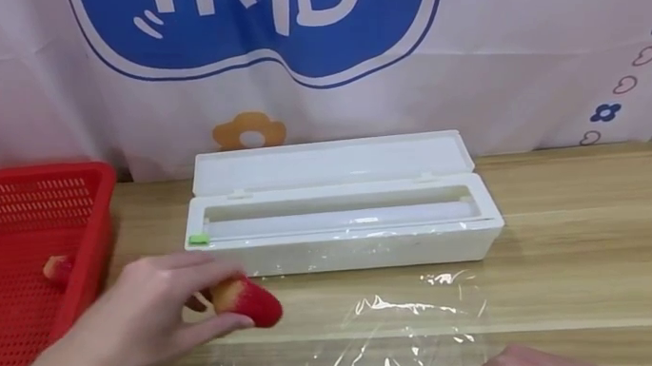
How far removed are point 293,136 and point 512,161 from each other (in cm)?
32.0

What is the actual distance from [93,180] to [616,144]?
0.728 meters

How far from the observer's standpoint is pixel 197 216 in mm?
520

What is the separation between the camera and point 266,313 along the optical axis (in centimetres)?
35.5

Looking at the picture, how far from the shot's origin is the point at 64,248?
568mm

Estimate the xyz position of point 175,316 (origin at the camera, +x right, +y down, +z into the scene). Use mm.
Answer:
(-99, 98, 286)

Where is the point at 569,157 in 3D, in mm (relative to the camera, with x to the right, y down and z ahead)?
(340, -38, 710)

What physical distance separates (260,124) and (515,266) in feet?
1.208

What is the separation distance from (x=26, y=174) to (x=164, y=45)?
265mm

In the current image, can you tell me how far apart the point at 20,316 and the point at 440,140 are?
560mm

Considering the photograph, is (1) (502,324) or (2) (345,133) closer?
(1) (502,324)

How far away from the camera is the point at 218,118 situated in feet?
1.950

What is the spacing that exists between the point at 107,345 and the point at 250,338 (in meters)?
0.239

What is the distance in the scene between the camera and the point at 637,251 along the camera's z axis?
58.5 centimetres

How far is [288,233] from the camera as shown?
0.530 metres

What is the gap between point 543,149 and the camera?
72.5 cm

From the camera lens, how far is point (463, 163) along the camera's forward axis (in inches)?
22.58

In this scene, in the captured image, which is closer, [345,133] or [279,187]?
[279,187]

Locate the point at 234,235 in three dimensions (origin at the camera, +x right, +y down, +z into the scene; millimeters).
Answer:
(-108, 69, 527)

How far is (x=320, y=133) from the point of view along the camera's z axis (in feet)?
2.100
